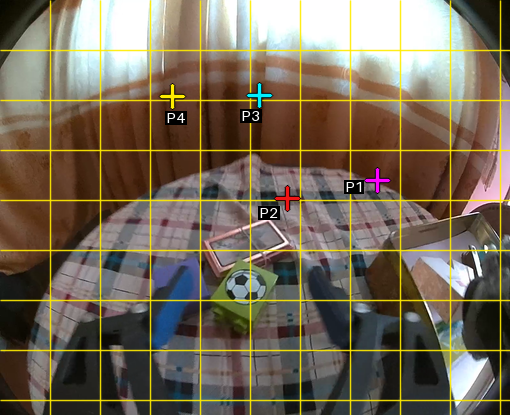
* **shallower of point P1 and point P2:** point P2
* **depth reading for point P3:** 401 millimetres
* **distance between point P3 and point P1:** 360 millimetres
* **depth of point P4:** 443 millimetres
